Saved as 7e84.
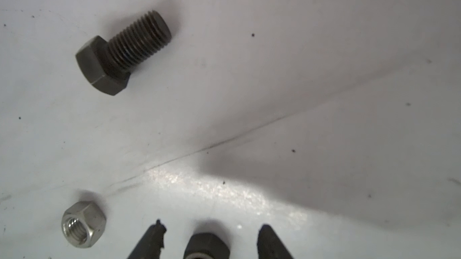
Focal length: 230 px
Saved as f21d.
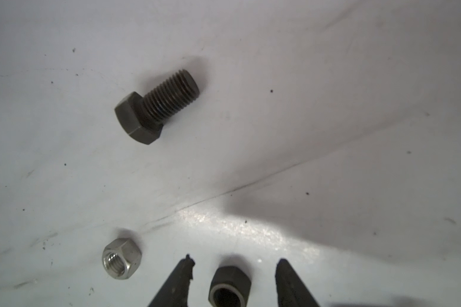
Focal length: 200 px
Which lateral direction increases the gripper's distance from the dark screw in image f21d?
right
